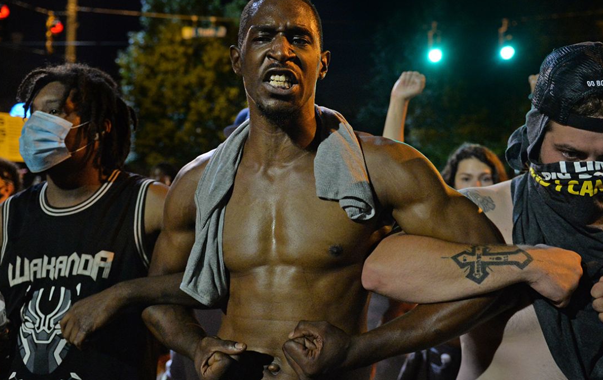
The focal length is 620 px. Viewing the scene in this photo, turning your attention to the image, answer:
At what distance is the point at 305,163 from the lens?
2413mm

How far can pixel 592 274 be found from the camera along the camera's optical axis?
222cm

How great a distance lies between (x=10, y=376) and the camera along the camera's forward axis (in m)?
2.83

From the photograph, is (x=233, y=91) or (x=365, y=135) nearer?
(x=365, y=135)

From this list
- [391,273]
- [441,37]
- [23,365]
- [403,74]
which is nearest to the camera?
[391,273]

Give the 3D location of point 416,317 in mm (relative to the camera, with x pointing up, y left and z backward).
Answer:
(-443, -398, -2133)

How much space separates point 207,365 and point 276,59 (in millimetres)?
1118

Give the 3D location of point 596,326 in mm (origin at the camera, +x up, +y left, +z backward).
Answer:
(-490, -1056, -2164)

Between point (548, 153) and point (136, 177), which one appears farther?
point (136, 177)

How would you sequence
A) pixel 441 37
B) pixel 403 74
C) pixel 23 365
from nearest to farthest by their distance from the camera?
pixel 23 365
pixel 403 74
pixel 441 37

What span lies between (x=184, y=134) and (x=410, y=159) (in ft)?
95.8

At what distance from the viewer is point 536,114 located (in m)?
2.33

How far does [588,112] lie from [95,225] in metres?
2.17

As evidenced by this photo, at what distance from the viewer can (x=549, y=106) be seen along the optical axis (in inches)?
88.5

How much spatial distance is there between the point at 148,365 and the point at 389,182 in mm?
1493

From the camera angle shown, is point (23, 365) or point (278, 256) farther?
point (23, 365)

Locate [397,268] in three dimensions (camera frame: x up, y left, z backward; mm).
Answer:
(-275, -334, -2151)

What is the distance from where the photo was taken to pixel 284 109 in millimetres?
2335

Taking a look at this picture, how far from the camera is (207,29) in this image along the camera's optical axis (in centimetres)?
1746

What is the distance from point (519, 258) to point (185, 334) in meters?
1.29

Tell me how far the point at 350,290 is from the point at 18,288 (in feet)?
5.27

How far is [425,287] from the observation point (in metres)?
2.08

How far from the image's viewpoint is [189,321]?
2512 mm
